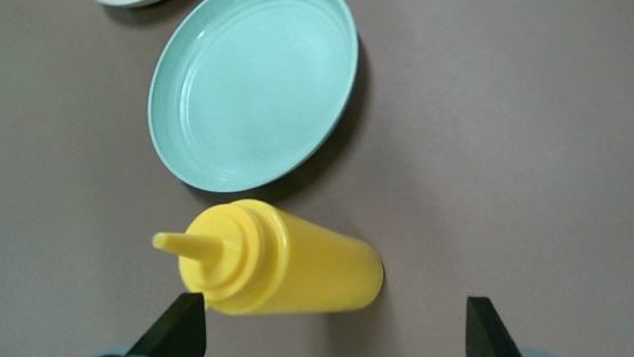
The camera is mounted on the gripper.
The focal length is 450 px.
How far must you still advance to be level with the yellow bottle at (257,259)? Measure in cm. Number only.
0.9
The plate at (254,75) is on the left or the right of the end effector?
left
How far does the arm still need to advance before the fingertips are even with the plate at (254,75)? Measure in cm. Number only.
23.5
